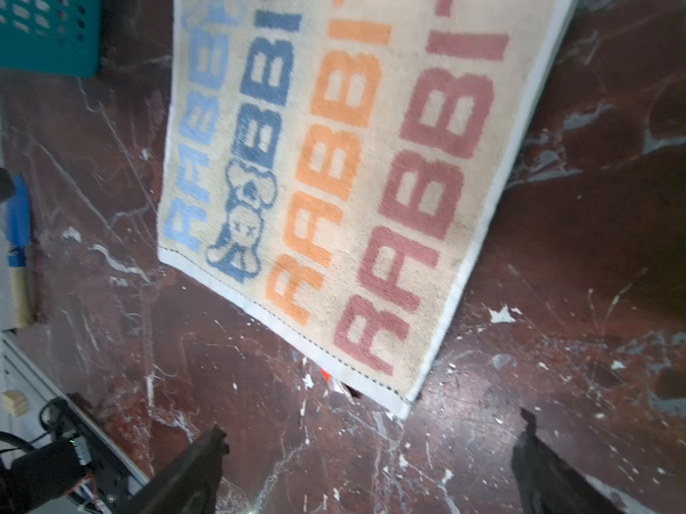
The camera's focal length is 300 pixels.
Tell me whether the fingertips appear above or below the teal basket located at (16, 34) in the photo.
Below
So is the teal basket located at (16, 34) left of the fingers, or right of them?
Left
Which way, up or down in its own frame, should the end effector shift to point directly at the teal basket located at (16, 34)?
Up
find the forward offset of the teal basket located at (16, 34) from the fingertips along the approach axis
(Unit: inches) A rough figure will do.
9 in
